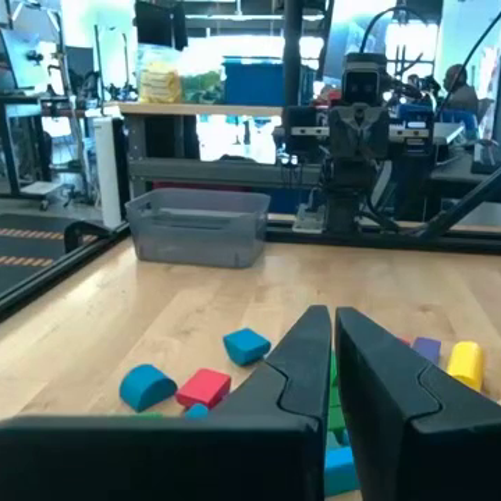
**Question:** Trimming the picture strip by strip from its bottom, does the red cube near (206, 388) survive longer than the light blue block near (343, 482)?
**Answer:** yes

**Question:** Would a gripper moving from the blue half-round block near (148, 387) to the light blue block near (343, 482) need to go leftward in the frame?
**Answer:** no

**Question:** If the image were wrongly displayed as its mirror image, which way would one look from the light blue block near (343, 482) to find the red cube near (206, 388), right or left?
**Answer:** right

**Question:** If you cropped rows off the top of the photo one at a time, which of the light blue block near (343, 482) or the red cube near (206, 388) would disappear first?
**Answer:** the red cube

